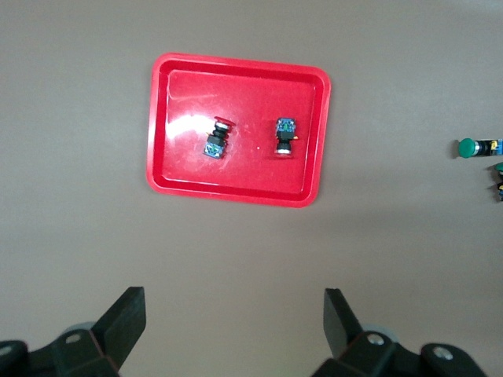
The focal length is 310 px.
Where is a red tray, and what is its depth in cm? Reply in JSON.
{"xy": [196, 88], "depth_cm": 59.2}
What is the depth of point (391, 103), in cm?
59.3
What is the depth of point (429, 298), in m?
0.649
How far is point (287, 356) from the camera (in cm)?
67.1
